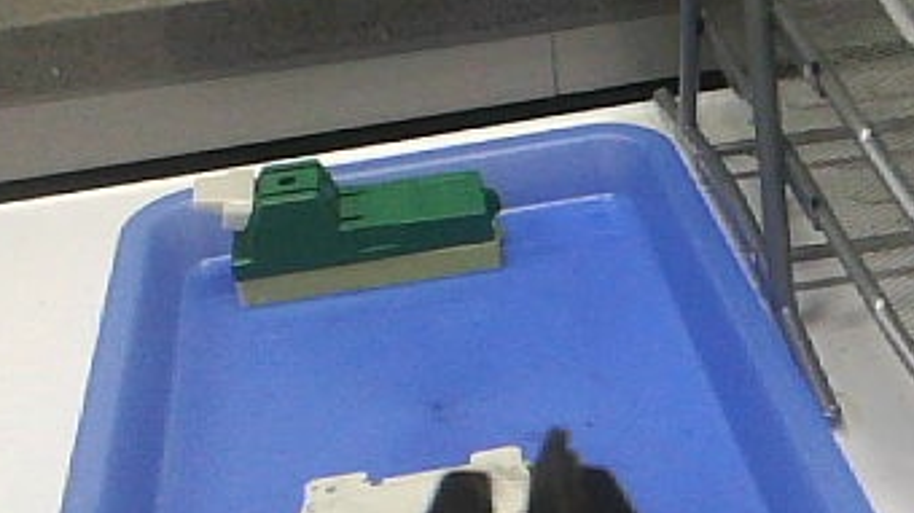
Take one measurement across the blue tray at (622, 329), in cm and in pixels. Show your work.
Real span ≈ 25.7 cm
Edge pixels: (66, 500), (788, 357)
Span in pixels = √((788 - 66)² + (500 - 357)²) = 736 px
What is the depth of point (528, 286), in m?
0.581
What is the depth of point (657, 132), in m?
0.628
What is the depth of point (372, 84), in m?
0.705
